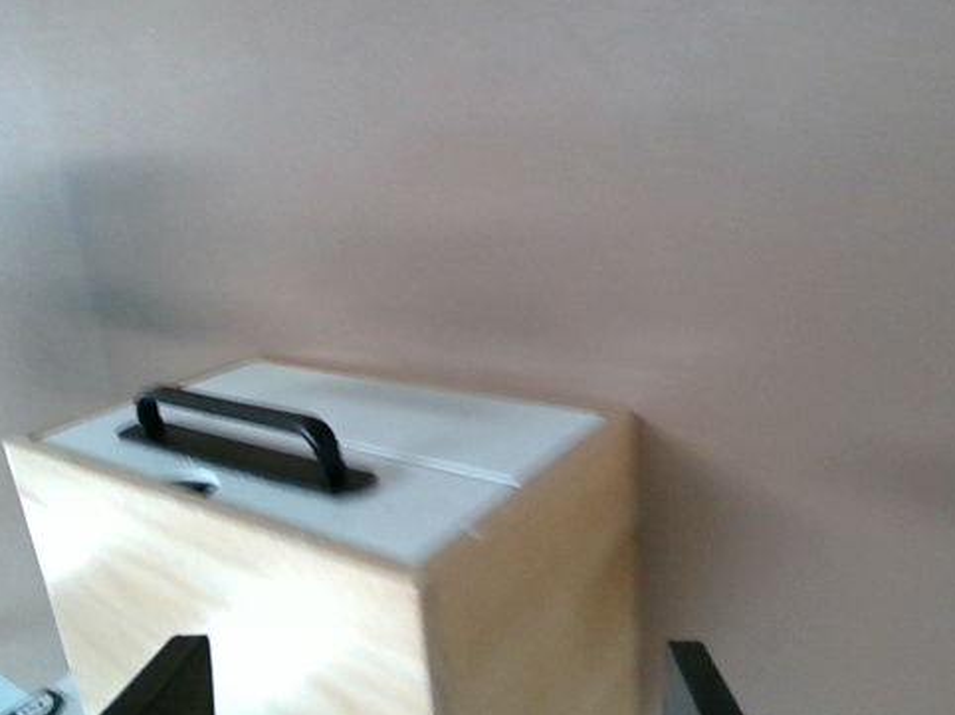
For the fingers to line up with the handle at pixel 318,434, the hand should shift 0.075 m to the left.
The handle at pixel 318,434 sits 0.379 m from the camera.
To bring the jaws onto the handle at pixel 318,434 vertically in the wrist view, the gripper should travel 0.006 m up.
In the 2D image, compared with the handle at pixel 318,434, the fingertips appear lower.
